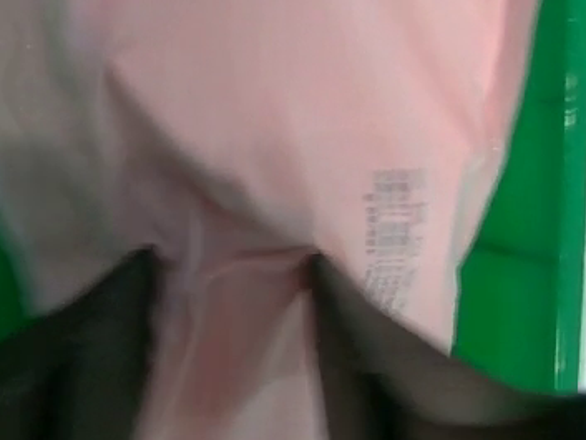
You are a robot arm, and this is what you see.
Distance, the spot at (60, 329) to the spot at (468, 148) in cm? 10.9 cm.
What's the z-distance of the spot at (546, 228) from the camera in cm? 17.5 cm.
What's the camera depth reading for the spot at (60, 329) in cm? 9.5 cm.
